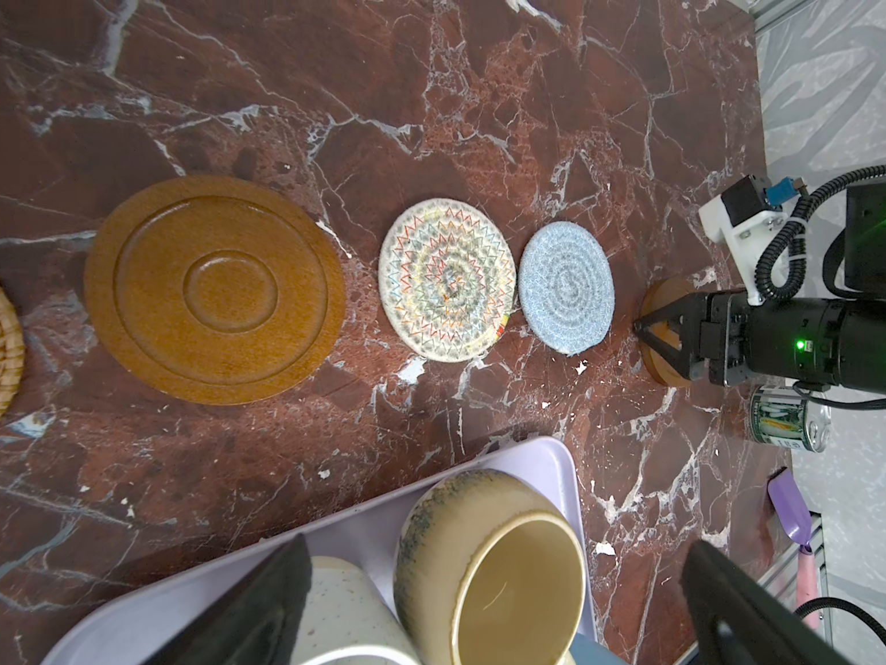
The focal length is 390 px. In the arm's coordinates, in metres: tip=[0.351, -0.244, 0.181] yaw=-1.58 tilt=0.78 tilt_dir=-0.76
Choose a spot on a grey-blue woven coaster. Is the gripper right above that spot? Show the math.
Grey-blue woven coaster: at (567, 288)
Spot straight below the gripper: (340, 449)
Error right in the image ~ 0.178 m
Error up in the image ~ 0.110 m
Image right, in the arm's axes = (cos(yaw), sin(yaw)) = (cos(-1.58), sin(-1.58)) = (-0.009, -1.000)
Image up, in the arm's axes = (-sin(yaw), cos(yaw)) = (1.000, -0.009)
Move = error right * image right + error up * image up = 0.178 * (-0.009, -1.000) + 0.110 * (1.000, -0.009) = (0.108, -0.179) m
Target = tip + move = (0.351, -0.244) + (0.108, -0.179) = (0.459, -0.423) m
Length of the move = sqrt(0.108**2 + (-0.179)**2) = 0.209 m
Lined up (within 0.02 m)? 0.209 >= 0.02, so no
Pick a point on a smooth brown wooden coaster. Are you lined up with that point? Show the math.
Smooth brown wooden coaster: at (214, 285)
Spot straight below the gripper: (340, 449)
Error right in the image ~ -0.065 m
Error up in the image ~ 0.085 m
Image right, in the arm's axes = (cos(yaw), sin(yaw)) = (cos(-1.58), sin(-1.58)) = (-0.009, -1.000)
Image up, in the arm's axes = (-sin(yaw), cos(yaw)) = (1.000, -0.009)
Move = error right * image right + error up * image up = -0.065 * (-0.009, -1.000) + 0.085 * (1.000, -0.009) = (0.086, 0.064) m
Target = tip + move = (0.351, -0.244) + (0.086, 0.064) = (0.437, -0.180) m
Length of the move = sqrt(0.086**2 + 0.064**2) = 0.107 m
Lined up (within 0.02 m)? 0.107 >= 0.02, so no
